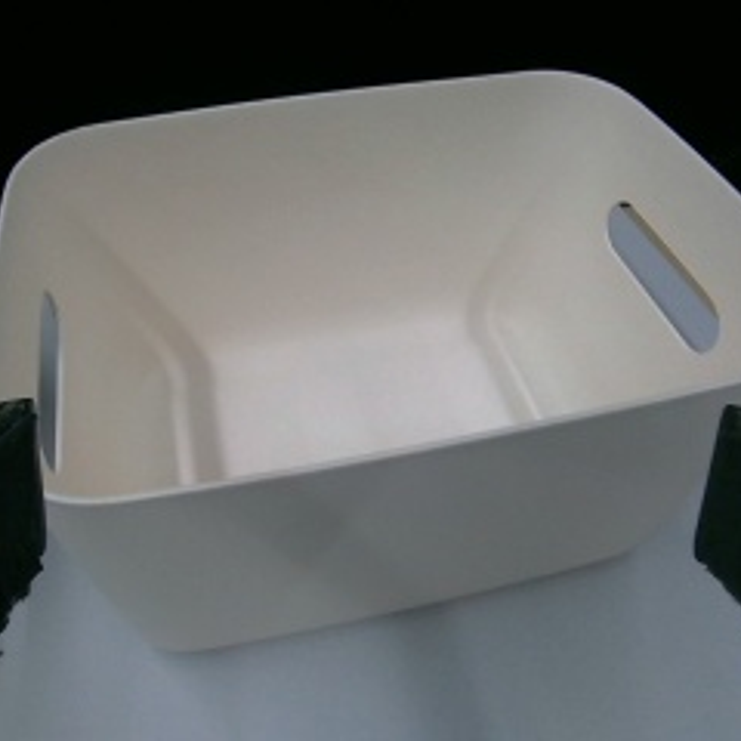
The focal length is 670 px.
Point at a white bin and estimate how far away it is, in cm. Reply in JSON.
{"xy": [338, 338], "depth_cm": 39.5}
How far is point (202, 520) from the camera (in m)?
0.18
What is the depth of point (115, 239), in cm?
30.9
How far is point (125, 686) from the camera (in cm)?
27.7
